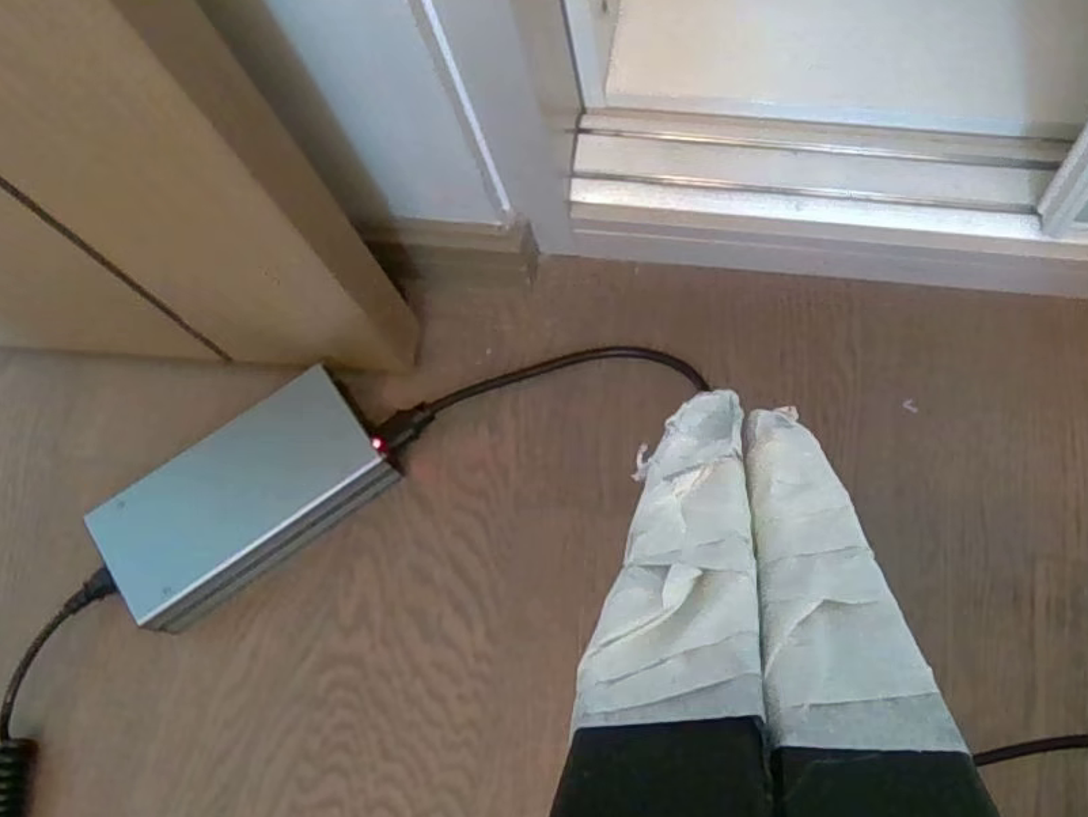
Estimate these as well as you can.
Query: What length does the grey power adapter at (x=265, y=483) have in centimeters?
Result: 20.9
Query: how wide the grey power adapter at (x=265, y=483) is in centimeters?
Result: 10.9
